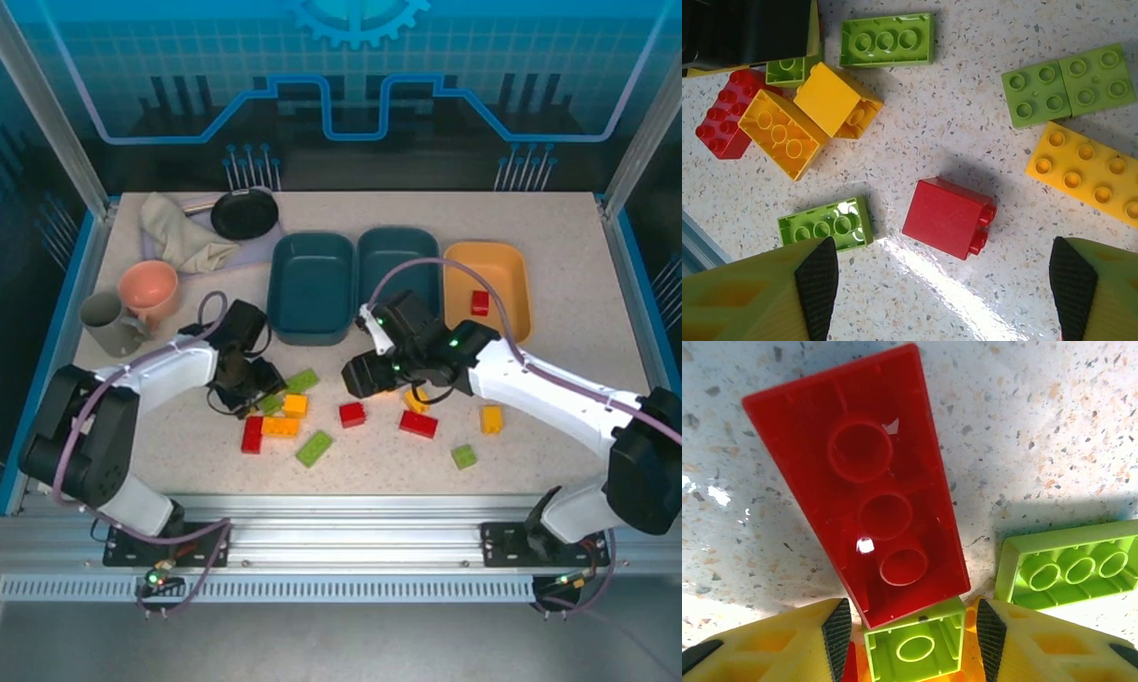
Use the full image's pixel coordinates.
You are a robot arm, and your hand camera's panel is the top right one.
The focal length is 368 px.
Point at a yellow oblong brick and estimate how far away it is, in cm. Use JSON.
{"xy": [1098, 173], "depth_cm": 18.6}
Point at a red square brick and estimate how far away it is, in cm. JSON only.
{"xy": [949, 218], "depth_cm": 19.5}
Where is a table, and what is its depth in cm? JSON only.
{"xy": [946, 126], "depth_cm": 23.3}
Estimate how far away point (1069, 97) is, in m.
0.194
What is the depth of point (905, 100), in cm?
24.3
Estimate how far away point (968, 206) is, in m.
0.193
